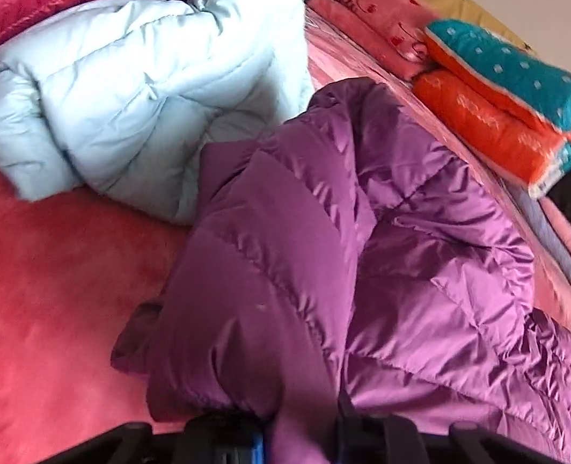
**Question:** How far is the spot at x=517, y=171 from me, looking through this camera? Measure in centimetres. Just the number.
**Answer:** 113

**Question:** How far would I have to move to get from the spot at x=96, y=124 to the pale blue puffer jacket @ x=134, y=93 in a straight line? Measure in centimetres. Just the number.
**Answer:** 3

**Question:** Please determine whether the pale blue puffer jacket @ x=134, y=93 is closer to the camera than the spot at x=63, y=392.
**Answer:** No

**Question:** From where this photo was taken, how far away is the spot at x=23, y=165? Measure in centimetres. Just the number.
**Answer:** 19

**Question:** What's the spatial distance between the spot at x=271, y=97 and the spot at x=517, y=171? Measure in centimetres. Just the number.
**Answer:** 108

**Question:** The spot at x=271, y=97 is further than the spot at x=64, y=298 by how much? Measure in centimetres. Just the number.
**Answer:** 15

